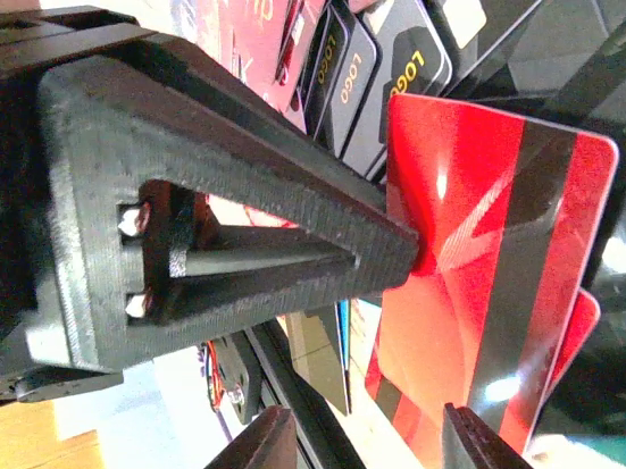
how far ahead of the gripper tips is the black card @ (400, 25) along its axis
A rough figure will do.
2 inches
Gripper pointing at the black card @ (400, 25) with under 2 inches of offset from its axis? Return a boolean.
False
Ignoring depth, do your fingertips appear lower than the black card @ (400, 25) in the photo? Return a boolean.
True
